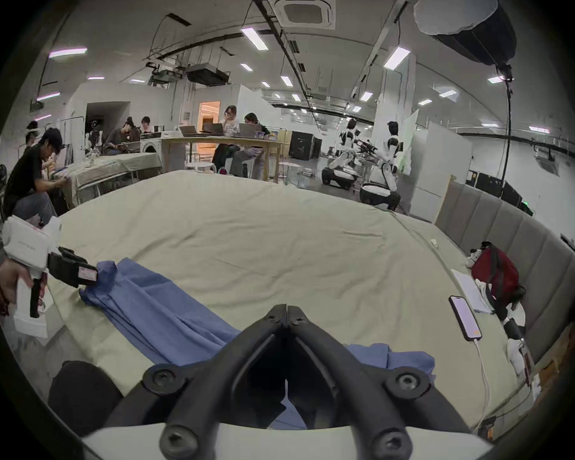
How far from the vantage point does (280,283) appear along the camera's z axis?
1.165 feet

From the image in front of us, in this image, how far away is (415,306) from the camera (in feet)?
1.055

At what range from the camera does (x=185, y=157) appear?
2480 mm

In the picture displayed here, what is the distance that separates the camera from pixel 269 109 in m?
7.304

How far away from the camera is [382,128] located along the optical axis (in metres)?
4.442

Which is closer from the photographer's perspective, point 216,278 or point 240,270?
point 216,278

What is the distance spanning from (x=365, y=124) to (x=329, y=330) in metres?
8.972

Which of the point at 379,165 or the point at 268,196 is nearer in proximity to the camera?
the point at 268,196

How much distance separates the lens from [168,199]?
651 mm

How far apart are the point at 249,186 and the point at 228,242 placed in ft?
1.892

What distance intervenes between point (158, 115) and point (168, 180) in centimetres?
706.9

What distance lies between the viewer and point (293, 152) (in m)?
7.461

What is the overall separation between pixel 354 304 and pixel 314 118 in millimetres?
8668

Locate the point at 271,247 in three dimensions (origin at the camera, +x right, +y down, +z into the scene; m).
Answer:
(-0.043, 0.046, 0.467)

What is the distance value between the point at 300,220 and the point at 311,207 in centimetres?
17.7

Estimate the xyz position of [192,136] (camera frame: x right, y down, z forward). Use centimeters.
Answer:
(-121.4, -118.2, 182.9)

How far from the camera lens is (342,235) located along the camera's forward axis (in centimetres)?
59.0

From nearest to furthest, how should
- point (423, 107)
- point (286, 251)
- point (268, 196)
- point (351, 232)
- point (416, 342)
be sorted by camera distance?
point (416, 342)
point (286, 251)
point (351, 232)
point (268, 196)
point (423, 107)

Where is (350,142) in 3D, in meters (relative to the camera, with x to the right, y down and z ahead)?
(1.271, -1.777, 3.122)

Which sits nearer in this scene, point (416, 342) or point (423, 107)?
point (416, 342)

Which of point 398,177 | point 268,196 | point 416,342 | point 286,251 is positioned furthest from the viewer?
point 398,177

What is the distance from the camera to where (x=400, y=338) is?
24.8 centimetres

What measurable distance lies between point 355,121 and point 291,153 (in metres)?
4.760
